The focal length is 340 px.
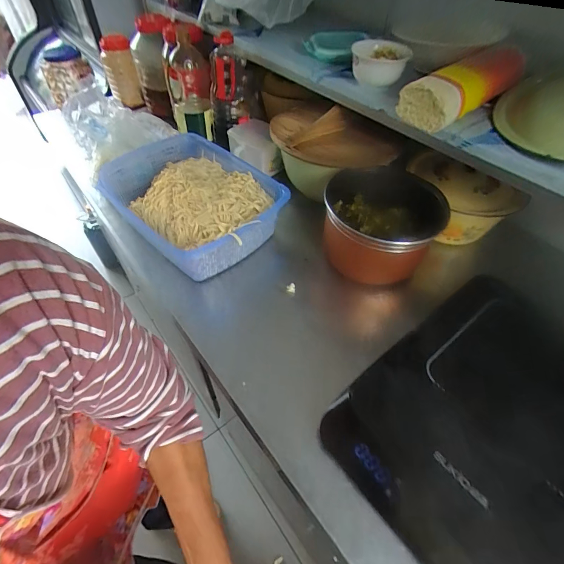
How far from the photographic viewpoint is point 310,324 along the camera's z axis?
0.62 m

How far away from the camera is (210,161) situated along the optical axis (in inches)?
31.65

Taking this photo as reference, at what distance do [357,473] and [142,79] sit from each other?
1.15 meters

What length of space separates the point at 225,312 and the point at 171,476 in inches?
12.24

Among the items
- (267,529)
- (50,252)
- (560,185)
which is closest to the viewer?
(50,252)

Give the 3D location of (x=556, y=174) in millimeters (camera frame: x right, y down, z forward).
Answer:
(377, -148, 464)

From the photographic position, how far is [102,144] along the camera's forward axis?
802 mm

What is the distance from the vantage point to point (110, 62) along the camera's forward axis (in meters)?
1.03

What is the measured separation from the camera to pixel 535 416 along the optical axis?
435mm

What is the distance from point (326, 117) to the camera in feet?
2.35

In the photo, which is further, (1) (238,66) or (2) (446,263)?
(1) (238,66)

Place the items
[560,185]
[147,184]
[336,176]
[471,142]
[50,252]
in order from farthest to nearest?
[147,184] > [336,176] > [471,142] > [560,185] > [50,252]

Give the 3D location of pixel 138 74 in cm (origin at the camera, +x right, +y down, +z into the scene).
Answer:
(-42.3, -61.0, 99.4)

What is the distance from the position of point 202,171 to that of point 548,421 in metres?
0.71

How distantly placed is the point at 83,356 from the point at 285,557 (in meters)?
1.06

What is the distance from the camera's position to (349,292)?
0.66 meters

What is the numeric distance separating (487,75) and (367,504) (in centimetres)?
71.2

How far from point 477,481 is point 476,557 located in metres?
0.08

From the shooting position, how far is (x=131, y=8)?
3.057 feet

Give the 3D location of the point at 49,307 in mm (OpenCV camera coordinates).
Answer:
(-137, 15, 199)

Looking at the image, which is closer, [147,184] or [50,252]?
[50,252]

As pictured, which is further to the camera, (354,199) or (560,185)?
(354,199)

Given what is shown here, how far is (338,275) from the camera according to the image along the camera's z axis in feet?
2.27
